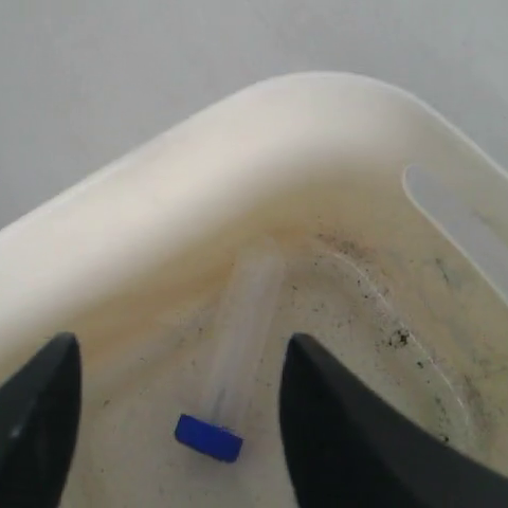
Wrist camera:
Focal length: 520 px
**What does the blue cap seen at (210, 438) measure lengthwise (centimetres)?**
3.7

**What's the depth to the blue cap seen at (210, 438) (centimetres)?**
27.9

